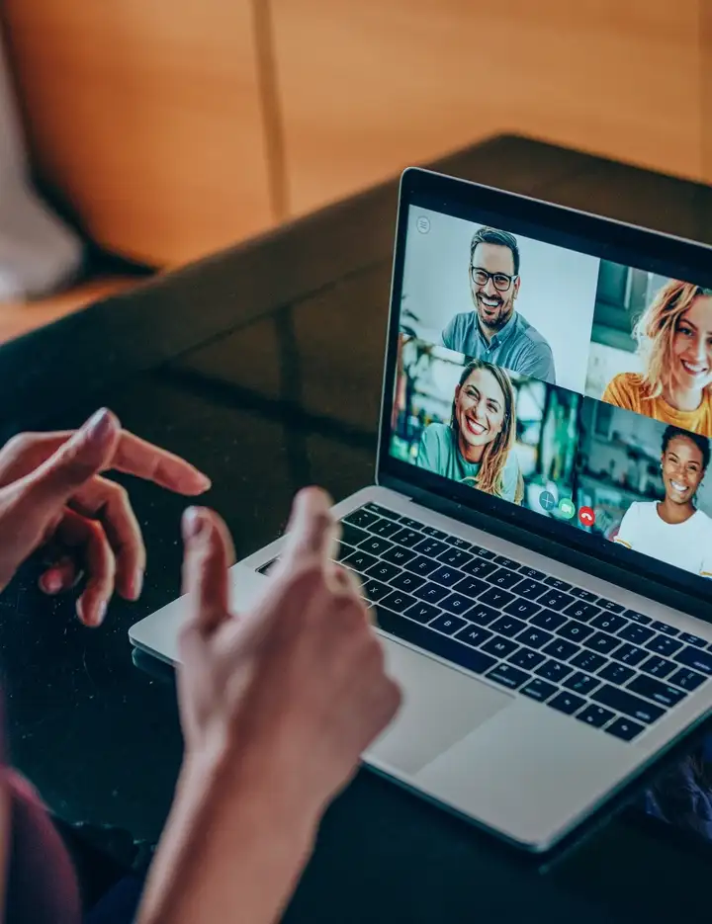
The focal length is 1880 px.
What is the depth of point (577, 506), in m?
1.244
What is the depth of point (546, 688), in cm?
114.1
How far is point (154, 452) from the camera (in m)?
1.387
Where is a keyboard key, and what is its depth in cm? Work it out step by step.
Location: (434, 642)
Edge pixels: (376, 616), (491, 667)
Size in pixels = sqrt((491 - 376)^2 + (667 - 616)^2) = 126 px
True size: about 8.0 cm
Distance = focal length * true size / size in pixels = 1880 * 8.0 / 126 = 119.4 cm
